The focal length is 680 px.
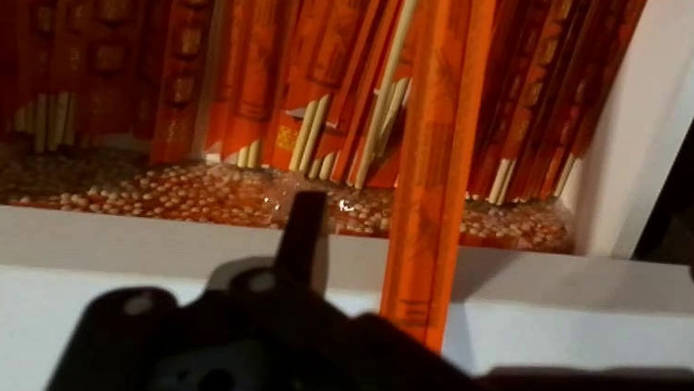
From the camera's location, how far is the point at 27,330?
10.19 inches

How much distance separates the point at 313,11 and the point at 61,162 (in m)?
0.153

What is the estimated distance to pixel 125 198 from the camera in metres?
0.346

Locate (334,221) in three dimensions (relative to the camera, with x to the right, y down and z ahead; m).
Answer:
(-0.006, 0.013, 0.363)

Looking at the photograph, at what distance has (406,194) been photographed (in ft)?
0.838

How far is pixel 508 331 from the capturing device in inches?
11.25

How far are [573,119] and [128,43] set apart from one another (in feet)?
0.791

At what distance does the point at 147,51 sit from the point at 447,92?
174 millimetres

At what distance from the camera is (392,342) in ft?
0.308

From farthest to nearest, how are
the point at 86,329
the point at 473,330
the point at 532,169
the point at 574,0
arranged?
the point at 532,169
the point at 574,0
the point at 473,330
the point at 86,329

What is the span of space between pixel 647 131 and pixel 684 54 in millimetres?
41

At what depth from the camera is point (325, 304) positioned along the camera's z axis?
0.365ft

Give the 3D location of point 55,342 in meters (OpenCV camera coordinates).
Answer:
(-0.107, 0.054, 0.263)

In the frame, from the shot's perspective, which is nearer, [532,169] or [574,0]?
[574,0]

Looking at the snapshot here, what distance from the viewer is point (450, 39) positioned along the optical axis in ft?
0.799

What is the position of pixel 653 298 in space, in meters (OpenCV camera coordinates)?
(0.137, 0.046, 0.303)

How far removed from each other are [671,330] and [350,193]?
17.7cm

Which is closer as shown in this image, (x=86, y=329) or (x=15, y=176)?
(x=86, y=329)

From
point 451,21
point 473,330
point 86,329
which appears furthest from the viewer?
point 473,330

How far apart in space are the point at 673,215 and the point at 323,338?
0.359 metres

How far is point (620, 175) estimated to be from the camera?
349 mm

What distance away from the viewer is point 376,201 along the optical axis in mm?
387

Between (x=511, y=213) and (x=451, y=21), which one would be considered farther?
(x=511, y=213)
